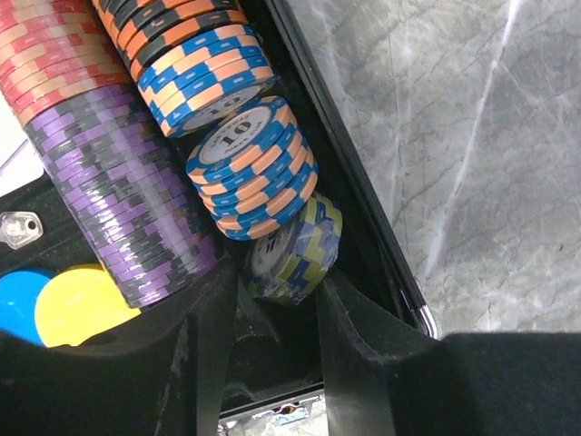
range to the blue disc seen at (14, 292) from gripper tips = 123 millimetres
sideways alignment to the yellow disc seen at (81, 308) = left: 81 millimetres
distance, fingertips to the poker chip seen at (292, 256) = 29 millimetres
